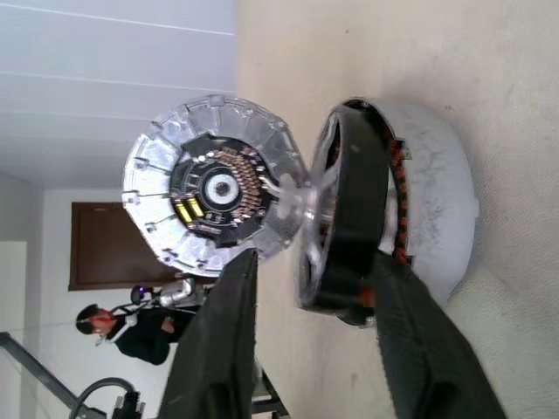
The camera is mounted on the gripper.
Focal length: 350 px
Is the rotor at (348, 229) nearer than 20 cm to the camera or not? yes
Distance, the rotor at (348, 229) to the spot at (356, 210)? 0.5 cm
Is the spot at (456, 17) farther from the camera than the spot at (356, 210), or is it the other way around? the spot at (456, 17)
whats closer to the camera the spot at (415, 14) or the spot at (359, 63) the spot at (415, 14)
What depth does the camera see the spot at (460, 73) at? 11.7 cm
